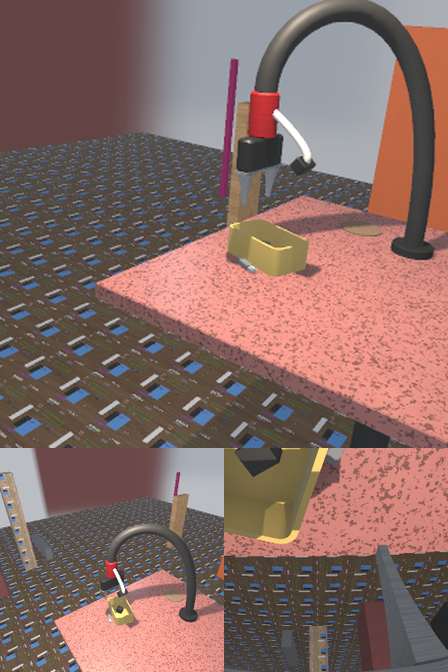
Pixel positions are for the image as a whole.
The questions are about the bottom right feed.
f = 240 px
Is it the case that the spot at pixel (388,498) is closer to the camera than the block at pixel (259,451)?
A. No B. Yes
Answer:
A. No
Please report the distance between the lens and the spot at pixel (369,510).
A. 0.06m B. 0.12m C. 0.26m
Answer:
C. 0.26m
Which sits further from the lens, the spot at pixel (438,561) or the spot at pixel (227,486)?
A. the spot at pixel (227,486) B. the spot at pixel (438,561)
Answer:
B. the spot at pixel (438,561)
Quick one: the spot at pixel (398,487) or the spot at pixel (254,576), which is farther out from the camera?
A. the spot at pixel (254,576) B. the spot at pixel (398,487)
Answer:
A. the spot at pixel (254,576)
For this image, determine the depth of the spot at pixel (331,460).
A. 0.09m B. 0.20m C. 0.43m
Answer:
B. 0.20m
